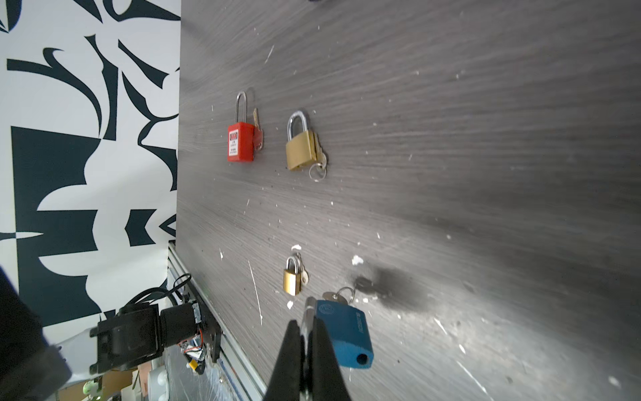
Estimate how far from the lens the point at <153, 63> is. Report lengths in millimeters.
590
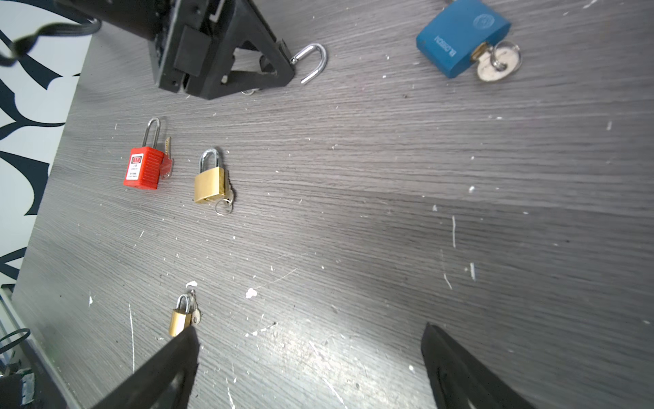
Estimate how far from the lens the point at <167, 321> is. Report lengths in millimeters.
231
